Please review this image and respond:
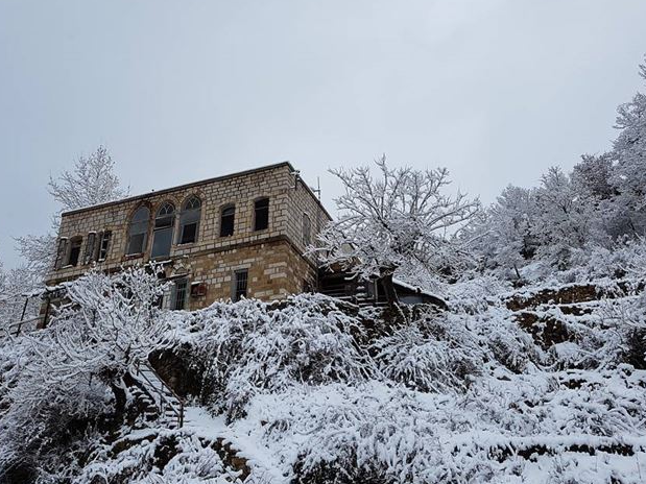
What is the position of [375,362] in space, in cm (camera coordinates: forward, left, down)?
(1332, -135, 316)

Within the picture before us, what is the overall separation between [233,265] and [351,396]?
988cm

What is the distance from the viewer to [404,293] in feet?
52.0

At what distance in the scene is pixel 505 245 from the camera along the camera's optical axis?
3088 cm

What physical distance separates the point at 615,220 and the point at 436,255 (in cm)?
1357

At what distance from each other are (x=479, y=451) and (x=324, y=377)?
4787 mm

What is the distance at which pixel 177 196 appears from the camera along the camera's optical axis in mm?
21962

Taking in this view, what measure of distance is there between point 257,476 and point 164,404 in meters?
5.06

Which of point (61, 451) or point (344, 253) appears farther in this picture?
point (344, 253)

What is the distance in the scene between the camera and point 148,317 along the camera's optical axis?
13495 mm

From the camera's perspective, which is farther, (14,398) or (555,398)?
(14,398)

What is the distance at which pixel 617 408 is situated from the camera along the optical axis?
9.10 meters

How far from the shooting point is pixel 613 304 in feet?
43.0

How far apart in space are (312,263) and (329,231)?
13.6 ft

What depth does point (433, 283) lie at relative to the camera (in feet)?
51.5

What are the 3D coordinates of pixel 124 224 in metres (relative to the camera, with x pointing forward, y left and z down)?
(22.35, 9.25, -0.80)

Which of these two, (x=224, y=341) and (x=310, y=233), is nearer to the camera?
(x=224, y=341)

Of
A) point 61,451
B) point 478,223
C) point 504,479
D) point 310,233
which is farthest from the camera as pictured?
point 310,233

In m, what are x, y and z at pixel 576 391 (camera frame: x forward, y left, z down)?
(10.07, -4.87, 2.87)

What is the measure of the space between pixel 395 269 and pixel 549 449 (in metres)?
8.17

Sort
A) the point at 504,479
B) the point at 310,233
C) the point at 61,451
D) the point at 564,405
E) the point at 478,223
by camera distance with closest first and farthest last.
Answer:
the point at 504,479, the point at 564,405, the point at 61,451, the point at 478,223, the point at 310,233

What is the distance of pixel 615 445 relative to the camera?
786 cm

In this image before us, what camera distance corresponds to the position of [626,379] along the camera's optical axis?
10833 millimetres
